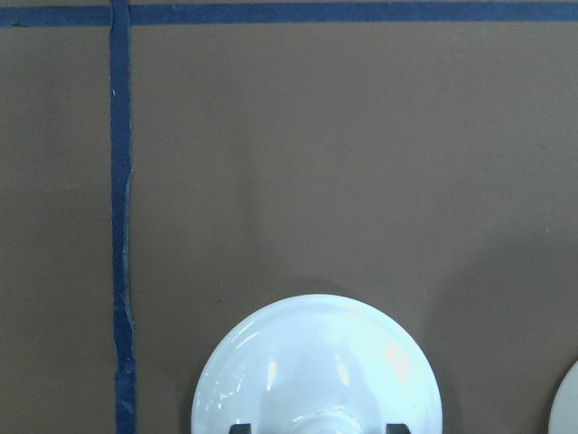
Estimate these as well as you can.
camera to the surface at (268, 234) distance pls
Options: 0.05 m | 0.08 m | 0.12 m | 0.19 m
0.19 m

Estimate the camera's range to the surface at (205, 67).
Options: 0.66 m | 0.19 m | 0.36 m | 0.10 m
0.19 m

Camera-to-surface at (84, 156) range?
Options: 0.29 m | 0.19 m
0.19 m

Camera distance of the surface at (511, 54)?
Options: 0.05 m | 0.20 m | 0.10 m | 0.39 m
0.20 m

